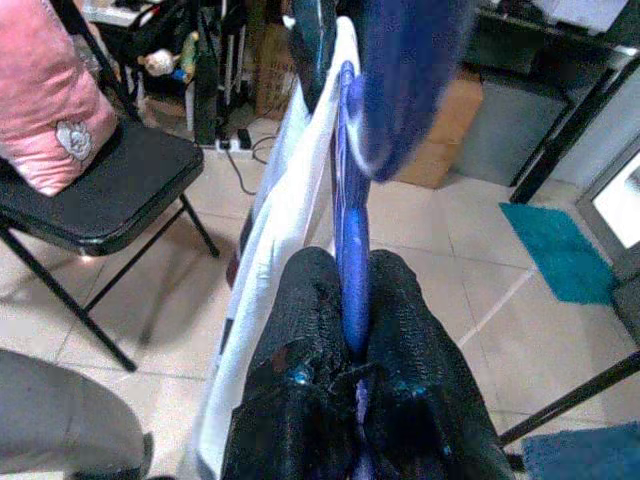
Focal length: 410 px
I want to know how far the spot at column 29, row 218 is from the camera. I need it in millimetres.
Somewhere near 736 mm.
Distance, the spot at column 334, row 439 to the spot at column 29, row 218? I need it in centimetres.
Around 86.8 cm.
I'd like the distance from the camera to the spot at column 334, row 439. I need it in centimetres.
Roughly 6.1 cm.
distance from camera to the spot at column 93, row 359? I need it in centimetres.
Looks like 91.8 cm.
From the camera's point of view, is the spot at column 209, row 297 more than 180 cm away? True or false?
False
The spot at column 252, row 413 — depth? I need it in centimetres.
Depth: 6.0 cm.
